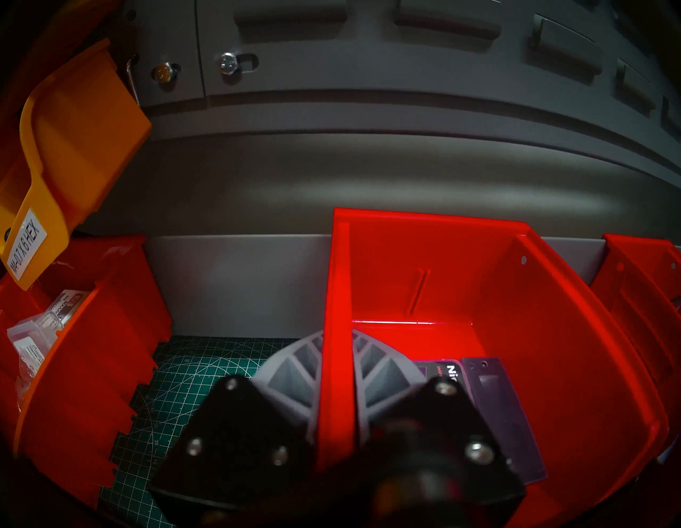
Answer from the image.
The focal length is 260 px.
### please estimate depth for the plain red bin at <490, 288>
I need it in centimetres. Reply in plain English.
From the look of it, the plain red bin at <490, 288> is 16.0 centimeters from the camera.

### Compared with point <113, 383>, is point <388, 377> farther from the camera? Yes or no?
No.

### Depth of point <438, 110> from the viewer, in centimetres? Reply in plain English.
In camera coordinates, point <438, 110> has a depth of 12.6 centimeters.

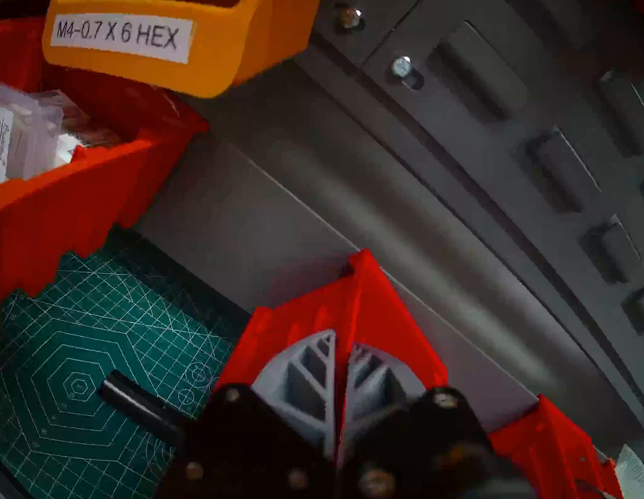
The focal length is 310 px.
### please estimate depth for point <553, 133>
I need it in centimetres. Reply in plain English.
From the look of it, point <553, 133> is 13.7 centimeters from the camera.

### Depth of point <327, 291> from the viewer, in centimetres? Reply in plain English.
In camera coordinates, point <327, 291> has a depth of 15.3 centimeters.

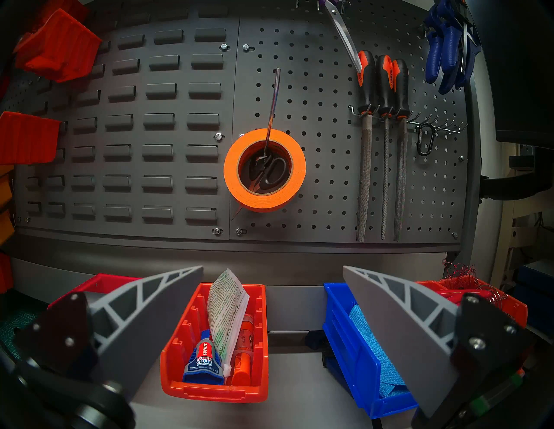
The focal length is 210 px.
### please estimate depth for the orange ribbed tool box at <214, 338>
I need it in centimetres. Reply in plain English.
From the look of it, the orange ribbed tool box at <214, 338> is 23.6 centimeters from the camera.

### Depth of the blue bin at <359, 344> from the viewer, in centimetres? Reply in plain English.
In camera coordinates, the blue bin at <359, 344> has a depth of 20.8 centimeters.

